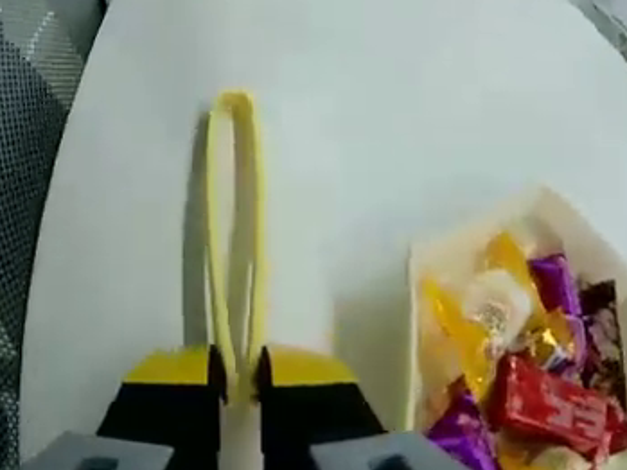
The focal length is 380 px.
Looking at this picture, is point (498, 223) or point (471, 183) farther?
point (471, 183)

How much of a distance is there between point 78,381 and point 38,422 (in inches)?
0.89

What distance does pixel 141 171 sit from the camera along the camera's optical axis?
0.149m

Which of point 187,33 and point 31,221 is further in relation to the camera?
point 187,33

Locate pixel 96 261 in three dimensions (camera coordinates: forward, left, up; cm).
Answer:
(12.6, 8.1, -1.2)

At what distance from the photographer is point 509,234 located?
171mm

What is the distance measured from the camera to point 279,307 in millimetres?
141

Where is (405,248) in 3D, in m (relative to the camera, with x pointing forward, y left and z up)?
(0.172, -0.043, -0.007)

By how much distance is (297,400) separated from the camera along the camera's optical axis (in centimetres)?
8.4

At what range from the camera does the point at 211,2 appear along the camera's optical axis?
227 millimetres

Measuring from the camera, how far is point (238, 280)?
0.464ft

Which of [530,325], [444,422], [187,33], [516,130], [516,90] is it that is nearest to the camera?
[444,422]

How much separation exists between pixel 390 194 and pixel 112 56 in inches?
6.81

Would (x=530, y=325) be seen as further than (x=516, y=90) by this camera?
No

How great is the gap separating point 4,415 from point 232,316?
9.6 centimetres

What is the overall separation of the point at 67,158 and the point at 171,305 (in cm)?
8.3

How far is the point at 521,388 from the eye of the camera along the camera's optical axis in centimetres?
12.6

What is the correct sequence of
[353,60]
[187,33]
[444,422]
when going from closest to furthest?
[444,422]
[187,33]
[353,60]

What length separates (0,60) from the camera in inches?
4.85

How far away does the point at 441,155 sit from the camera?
21.2 centimetres

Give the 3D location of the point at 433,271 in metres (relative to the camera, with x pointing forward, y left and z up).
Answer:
(0.143, -0.048, -0.015)

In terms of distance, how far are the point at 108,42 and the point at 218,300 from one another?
17.2 centimetres

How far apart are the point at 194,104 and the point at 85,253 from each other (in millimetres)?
95
